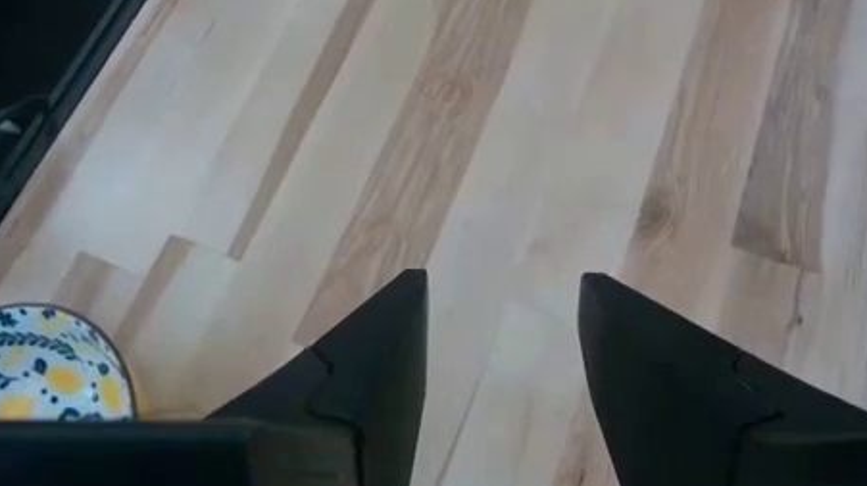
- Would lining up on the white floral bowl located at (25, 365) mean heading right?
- no
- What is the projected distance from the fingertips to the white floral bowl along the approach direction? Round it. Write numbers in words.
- five inches
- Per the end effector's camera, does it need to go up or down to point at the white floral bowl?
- down
